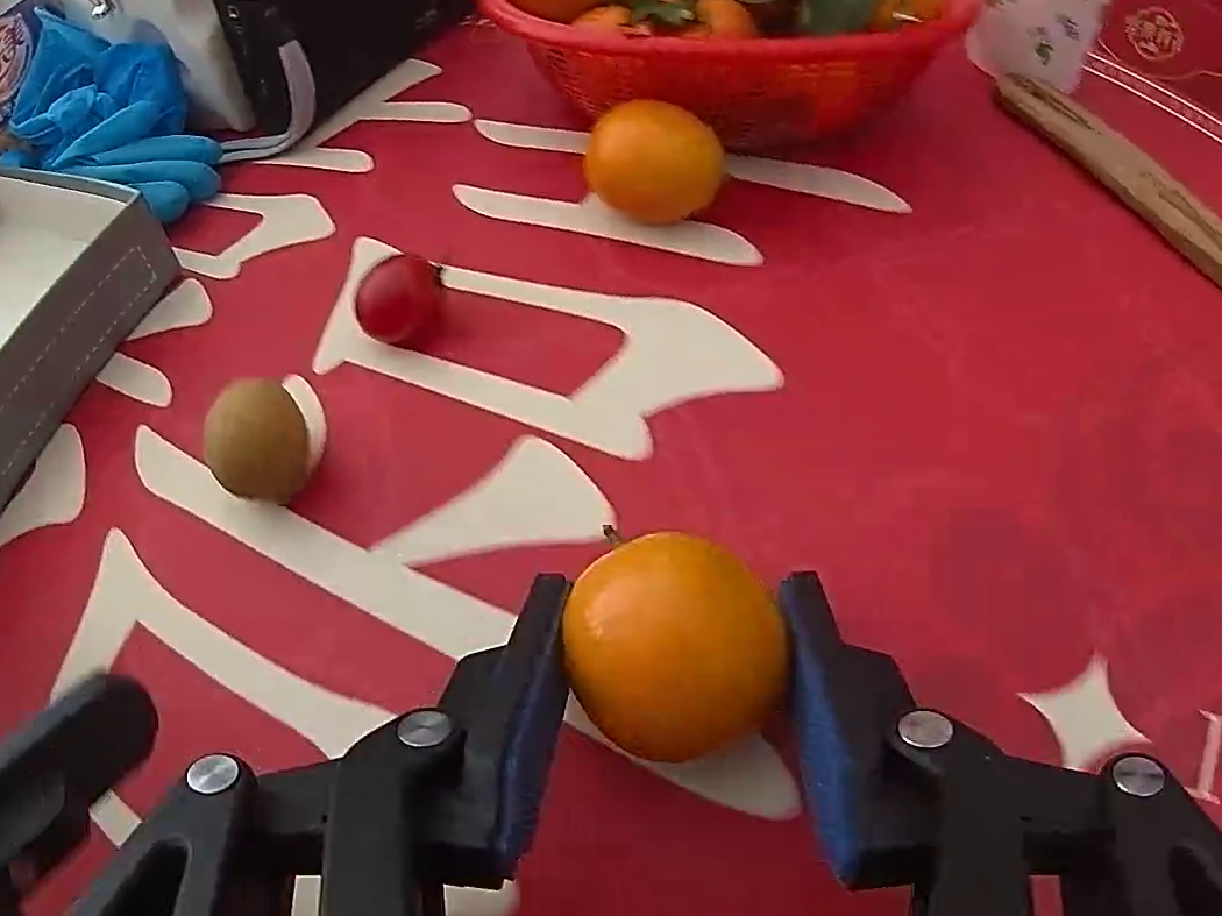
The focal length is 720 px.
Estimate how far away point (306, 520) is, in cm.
14.2
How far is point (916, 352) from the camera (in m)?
0.164
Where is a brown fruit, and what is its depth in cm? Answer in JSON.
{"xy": [260, 442], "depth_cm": 13.3}
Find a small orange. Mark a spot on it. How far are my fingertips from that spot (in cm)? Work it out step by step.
Where the fingertips would meet: pixel (682, 605), depth ≈ 12.9 cm
Small orange: pixel (676, 644), depth ≈ 9.1 cm
Forward = object depth - fingertip depth = 9.1 - 12.9 = -3.8 cm
Right of the fingertips ≈ -0.1 cm
Down from the fingertips ≈ -0.6 cm
Total distance = sqrt(forward^2 + right^2 + down^2) = sqrt((-3.8)^2 + (-0.1)^2 + (-0.6)^2) = 3.8 cm
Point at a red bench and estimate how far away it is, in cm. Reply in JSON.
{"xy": [1020, 428], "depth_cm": 14.9}
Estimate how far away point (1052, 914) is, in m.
0.088
